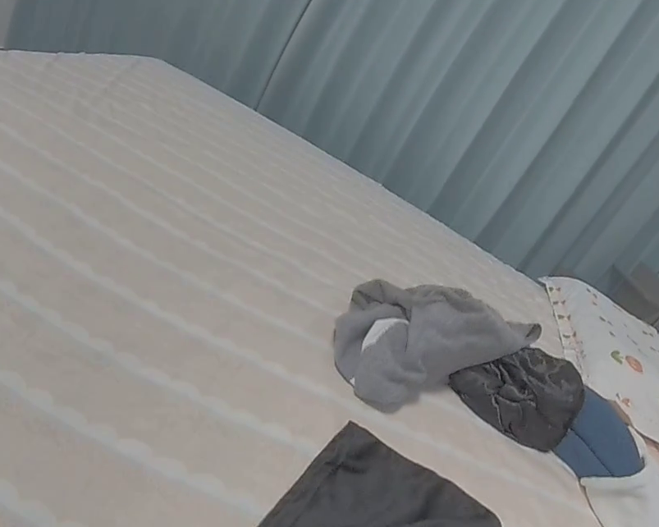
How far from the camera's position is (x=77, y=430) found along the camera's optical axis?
11.35 inches

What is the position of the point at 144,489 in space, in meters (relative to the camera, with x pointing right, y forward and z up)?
(-0.137, 0.270, -0.147)

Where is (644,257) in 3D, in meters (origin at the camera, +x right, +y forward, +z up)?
(1.235, 1.411, 0.078)

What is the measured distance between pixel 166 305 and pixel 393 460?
27.6cm

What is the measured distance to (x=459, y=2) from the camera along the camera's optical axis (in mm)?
1367

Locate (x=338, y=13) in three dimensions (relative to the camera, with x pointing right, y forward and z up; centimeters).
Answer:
(-0.8, 150.8, 90.5)

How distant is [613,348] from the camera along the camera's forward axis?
0.742 meters

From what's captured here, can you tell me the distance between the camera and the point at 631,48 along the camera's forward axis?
120.6 cm

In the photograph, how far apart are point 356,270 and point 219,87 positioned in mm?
1330

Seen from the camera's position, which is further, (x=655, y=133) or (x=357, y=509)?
(x=655, y=133)

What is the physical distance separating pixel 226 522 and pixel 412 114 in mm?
1494

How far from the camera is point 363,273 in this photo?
71.8 centimetres

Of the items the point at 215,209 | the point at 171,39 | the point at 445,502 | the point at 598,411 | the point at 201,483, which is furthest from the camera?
the point at 171,39

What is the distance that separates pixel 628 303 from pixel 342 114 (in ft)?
4.185

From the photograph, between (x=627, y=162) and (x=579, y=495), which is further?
(x=627, y=162)

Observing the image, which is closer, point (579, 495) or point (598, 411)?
point (579, 495)

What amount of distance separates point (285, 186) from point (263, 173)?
5.5 centimetres

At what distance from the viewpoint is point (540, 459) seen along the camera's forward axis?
47.1cm

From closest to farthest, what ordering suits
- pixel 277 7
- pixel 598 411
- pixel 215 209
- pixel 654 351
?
pixel 598 411
pixel 215 209
pixel 654 351
pixel 277 7

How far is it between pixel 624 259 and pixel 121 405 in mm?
1741

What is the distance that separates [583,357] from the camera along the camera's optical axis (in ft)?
2.508

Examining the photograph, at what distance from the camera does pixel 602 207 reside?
1.421m

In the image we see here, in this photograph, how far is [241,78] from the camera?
1.688m
